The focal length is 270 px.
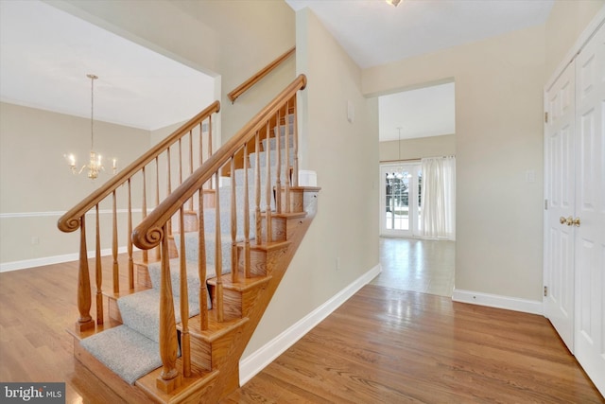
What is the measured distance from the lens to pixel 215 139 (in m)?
3.00

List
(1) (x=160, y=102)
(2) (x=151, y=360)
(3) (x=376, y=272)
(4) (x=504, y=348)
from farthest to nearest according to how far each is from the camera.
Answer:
(1) (x=160, y=102) → (3) (x=376, y=272) → (4) (x=504, y=348) → (2) (x=151, y=360)

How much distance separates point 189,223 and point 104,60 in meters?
2.37

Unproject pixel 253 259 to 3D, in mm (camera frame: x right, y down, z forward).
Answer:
(-309, 366, 1723)

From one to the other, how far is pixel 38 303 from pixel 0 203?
2.52 m

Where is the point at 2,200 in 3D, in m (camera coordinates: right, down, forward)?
(-4.60, -0.03, 4.16)

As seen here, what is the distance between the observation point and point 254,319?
1645 mm

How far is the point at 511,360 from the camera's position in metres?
1.76

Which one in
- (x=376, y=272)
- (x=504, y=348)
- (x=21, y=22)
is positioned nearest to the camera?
(x=504, y=348)

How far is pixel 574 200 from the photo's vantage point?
1776 millimetres

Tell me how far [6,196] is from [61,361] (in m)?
3.97

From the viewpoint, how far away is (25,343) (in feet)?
6.70

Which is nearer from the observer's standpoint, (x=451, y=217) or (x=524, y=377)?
(x=524, y=377)

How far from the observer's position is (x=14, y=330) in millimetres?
2234

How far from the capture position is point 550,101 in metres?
2.25

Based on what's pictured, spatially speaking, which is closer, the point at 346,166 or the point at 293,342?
the point at 293,342

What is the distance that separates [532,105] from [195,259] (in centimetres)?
323

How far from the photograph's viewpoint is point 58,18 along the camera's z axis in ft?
8.07

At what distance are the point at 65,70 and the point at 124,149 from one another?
230cm

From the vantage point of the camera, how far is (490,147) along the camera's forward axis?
8.71 feet

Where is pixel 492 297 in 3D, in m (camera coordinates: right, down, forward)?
(1.85, 0.93, 2.64)

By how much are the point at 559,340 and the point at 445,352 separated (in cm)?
91

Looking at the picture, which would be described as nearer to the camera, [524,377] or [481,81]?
[524,377]
